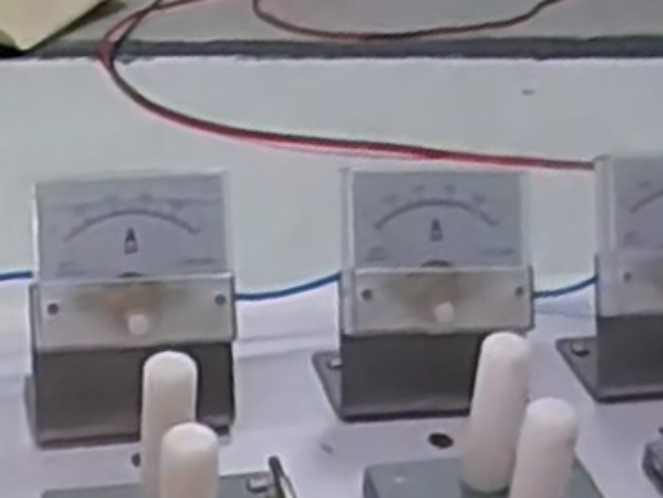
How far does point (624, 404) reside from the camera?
475 millimetres

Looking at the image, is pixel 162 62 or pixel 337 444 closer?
pixel 337 444

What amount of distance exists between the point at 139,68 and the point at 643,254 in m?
0.50

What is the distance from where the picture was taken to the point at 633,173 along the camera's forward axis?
474 millimetres

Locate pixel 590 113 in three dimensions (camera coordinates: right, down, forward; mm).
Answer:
(174, -91, 919)

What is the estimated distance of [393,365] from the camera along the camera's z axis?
17.74 inches

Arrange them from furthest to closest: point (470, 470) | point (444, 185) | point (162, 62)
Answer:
point (162, 62) > point (444, 185) > point (470, 470)

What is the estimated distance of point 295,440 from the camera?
44.3 cm

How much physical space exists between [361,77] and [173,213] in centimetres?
52.0

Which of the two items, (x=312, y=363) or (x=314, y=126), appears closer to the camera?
(x=312, y=363)

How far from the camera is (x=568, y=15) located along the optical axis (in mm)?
1115

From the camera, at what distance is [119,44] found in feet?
3.01

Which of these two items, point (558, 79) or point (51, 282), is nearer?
point (51, 282)

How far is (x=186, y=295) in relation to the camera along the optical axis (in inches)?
16.89

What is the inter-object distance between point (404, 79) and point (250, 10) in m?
0.14

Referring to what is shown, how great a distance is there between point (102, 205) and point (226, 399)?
7.6 centimetres

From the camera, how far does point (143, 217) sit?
42.9cm

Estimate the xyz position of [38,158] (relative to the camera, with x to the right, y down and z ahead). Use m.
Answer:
(-0.170, -0.052, 0.770)

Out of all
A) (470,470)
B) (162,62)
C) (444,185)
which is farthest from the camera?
(162,62)

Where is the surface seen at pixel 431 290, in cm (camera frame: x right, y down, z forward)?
(3.3, 1.4, 45.6)

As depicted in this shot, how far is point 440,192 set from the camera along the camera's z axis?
1.500 feet

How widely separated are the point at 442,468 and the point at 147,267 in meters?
0.11
